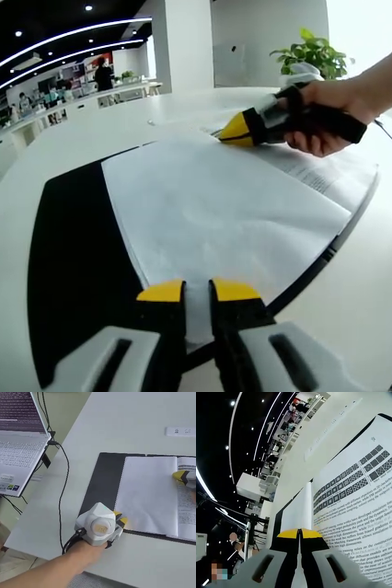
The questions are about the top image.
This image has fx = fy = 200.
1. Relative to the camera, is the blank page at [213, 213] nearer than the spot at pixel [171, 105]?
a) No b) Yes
b)
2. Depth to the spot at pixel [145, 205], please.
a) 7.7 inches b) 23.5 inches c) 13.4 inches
a)
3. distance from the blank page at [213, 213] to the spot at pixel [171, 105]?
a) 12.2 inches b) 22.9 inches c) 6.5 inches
b)
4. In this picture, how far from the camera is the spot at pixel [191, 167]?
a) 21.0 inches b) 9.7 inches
b)
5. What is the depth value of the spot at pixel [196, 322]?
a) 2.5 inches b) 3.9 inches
b)
